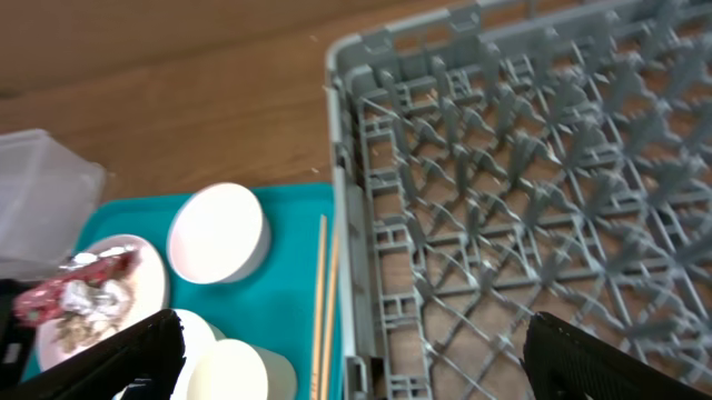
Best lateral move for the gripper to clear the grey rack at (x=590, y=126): left.
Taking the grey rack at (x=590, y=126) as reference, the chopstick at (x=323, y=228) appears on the left side in the photo.
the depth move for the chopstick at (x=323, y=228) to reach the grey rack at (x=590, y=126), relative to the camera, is closer
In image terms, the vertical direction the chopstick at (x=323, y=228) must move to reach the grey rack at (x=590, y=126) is up.
